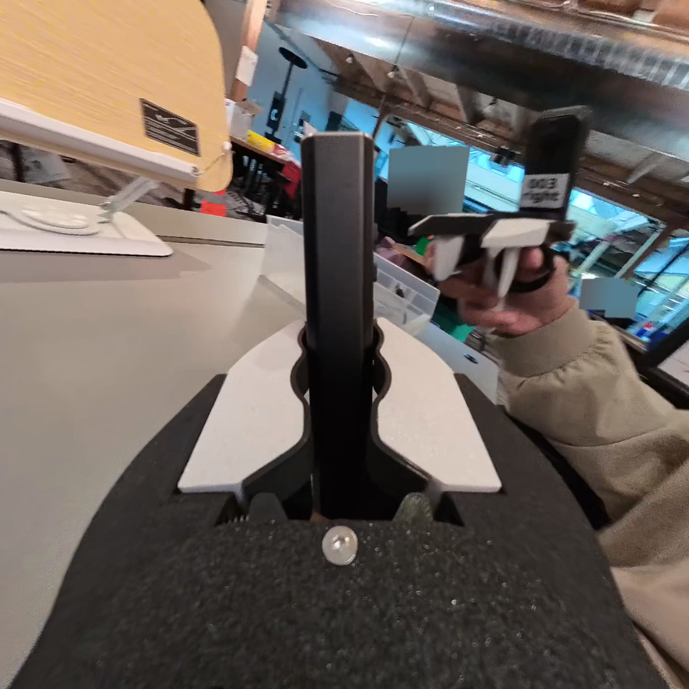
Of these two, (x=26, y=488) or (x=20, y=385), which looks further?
(x=20, y=385)

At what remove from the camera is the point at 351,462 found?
0.365 feet

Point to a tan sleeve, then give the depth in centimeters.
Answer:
(581, 391), 33.2 centimeters

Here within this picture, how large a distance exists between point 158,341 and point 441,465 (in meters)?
0.301

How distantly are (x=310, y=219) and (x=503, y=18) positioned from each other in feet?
14.313

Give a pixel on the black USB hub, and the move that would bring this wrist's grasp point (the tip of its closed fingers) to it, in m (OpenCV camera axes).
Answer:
(337, 261), offset (-0.001, -0.018, -0.047)

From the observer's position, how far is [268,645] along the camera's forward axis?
0.128ft

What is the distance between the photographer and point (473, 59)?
133.72 inches

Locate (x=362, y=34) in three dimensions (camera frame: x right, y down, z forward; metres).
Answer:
(0.247, -4.223, 3.935)

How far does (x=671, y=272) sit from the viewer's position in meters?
4.908

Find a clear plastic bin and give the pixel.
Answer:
(402, 290)

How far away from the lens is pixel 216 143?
41.4 cm

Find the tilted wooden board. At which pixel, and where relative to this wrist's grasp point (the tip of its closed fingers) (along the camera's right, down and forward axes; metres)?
(112, 74), offset (-0.244, -0.275, 0.162)

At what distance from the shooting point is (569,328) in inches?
12.40

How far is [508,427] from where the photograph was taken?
0.246ft

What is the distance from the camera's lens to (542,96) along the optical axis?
10.574ft

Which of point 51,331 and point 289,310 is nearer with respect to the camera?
point 51,331

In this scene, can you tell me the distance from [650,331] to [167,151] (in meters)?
6.578

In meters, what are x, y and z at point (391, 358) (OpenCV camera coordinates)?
(0.016, 0.005, 0.100)

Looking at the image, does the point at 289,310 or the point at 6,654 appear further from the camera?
the point at 289,310

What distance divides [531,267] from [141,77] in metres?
0.464
